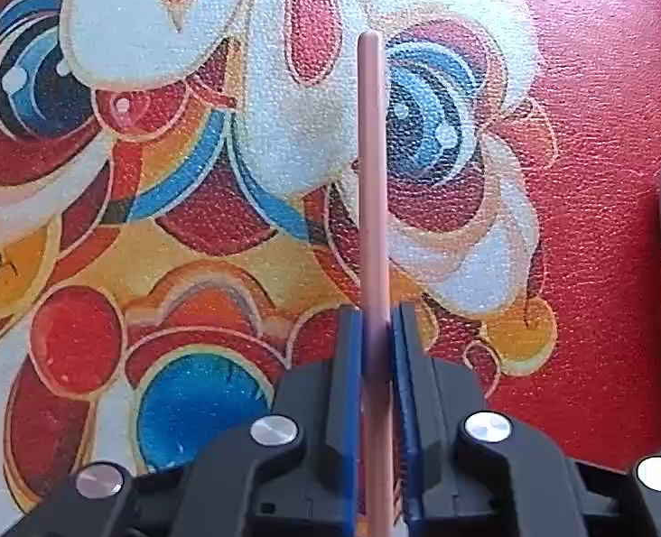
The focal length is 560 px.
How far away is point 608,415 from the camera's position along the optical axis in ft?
0.511

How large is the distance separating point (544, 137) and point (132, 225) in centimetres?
13.4

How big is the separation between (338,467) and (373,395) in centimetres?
4.5

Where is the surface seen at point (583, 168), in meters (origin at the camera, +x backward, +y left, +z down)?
(-0.176, -0.088, -0.033)

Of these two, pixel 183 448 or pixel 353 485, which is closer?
pixel 353 485

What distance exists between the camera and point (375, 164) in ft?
0.451

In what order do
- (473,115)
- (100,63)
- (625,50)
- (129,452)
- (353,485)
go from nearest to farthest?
(353,485)
(129,452)
(100,63)
(473,115)
(625,50)

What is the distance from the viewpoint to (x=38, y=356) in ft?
0.401

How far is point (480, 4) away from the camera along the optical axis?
184 mm

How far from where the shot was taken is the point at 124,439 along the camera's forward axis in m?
0.123

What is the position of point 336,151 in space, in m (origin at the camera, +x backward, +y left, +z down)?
(-0.155, -0.002, -0.033)

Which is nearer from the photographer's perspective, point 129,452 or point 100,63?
point 129,452

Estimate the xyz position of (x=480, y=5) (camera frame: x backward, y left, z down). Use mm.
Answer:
(-184, -55, -96)

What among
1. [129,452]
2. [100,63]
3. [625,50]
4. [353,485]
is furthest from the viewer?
[625,50]

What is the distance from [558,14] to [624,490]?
19.1 cm

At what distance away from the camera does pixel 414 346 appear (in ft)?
0.351

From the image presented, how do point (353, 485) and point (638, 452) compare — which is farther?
point (638, 452)

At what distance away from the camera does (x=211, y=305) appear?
0.136 m

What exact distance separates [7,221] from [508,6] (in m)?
0.186

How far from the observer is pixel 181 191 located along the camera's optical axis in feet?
0.462

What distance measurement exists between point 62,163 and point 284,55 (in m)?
0.073

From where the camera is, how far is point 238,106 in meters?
0.151

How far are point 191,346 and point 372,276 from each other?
0.047 meters
